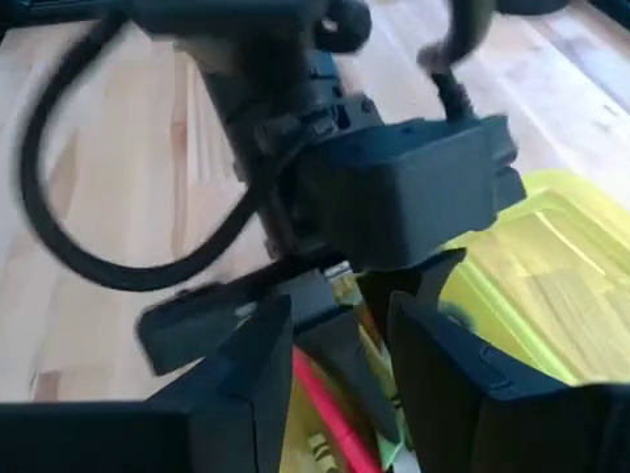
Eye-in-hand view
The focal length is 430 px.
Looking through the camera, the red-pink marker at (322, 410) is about 22.5 cm away.
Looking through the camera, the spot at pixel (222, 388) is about 6.0 cm away.
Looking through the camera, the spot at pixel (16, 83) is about 43.7 cm away.
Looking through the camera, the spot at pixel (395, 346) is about 9.4 cm away.
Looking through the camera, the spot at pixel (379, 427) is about 18.9 cm away.
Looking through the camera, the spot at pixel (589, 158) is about 35.7 cm away.
